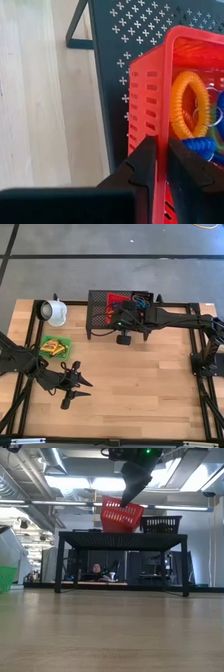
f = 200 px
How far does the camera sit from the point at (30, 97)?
29.9 cm.
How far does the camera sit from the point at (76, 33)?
33.3 cm.
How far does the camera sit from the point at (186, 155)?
7.8 cm.
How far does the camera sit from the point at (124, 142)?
17.3 cm.
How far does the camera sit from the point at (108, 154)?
17.2 cm.
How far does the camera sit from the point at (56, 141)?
30.2 cm.
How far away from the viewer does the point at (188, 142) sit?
13.4 cm.
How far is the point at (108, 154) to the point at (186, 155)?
10.1 cm.
